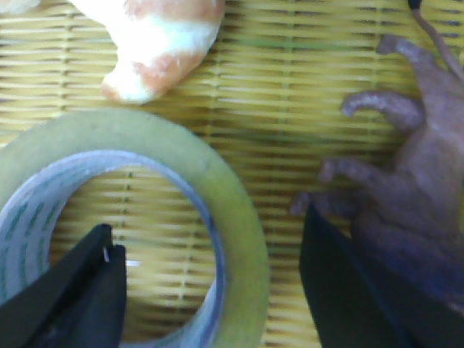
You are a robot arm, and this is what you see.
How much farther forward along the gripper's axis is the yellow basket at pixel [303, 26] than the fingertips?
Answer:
10.2 cm
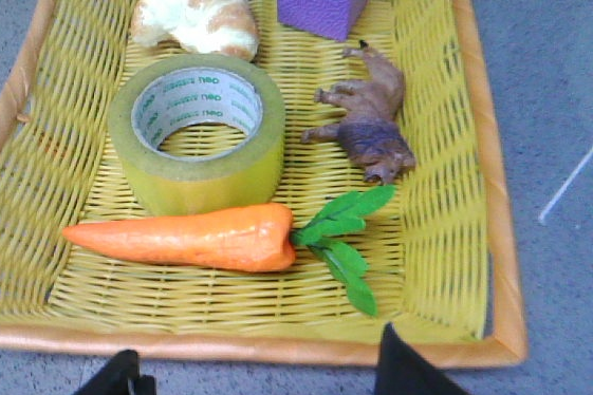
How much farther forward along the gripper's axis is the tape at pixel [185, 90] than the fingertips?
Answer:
26.9 cm
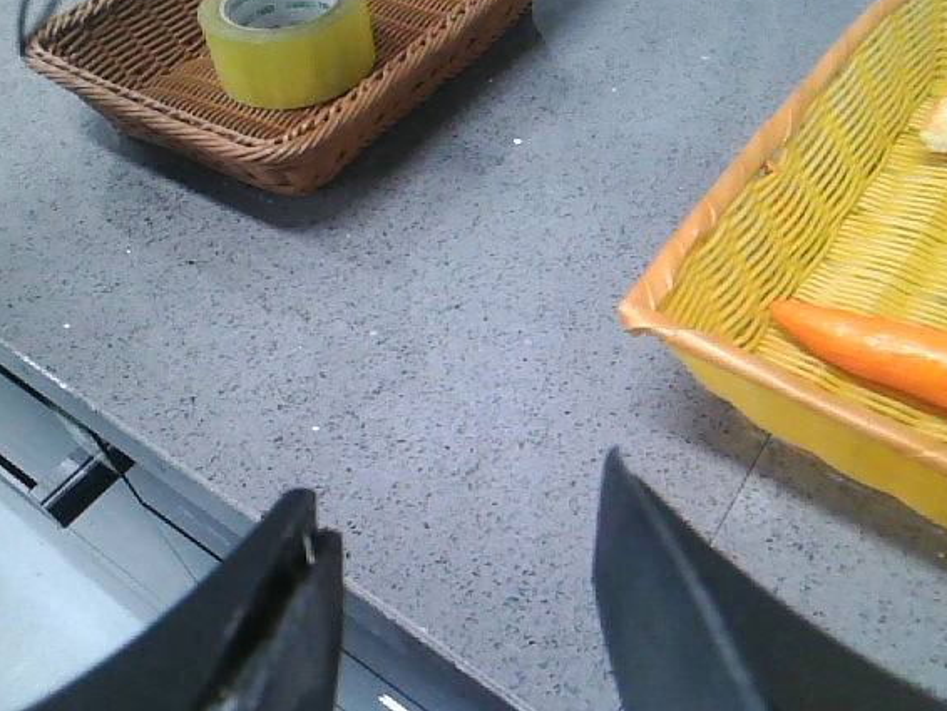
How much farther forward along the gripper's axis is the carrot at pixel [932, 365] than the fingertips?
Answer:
20.9 cm
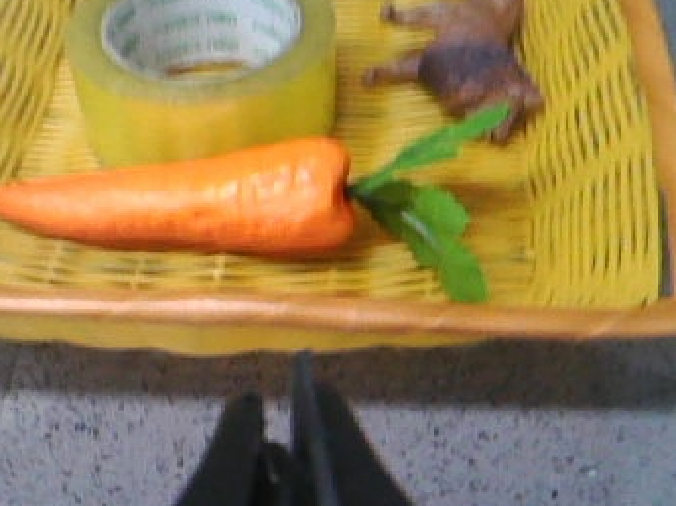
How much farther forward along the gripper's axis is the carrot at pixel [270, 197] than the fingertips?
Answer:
22.1 cm
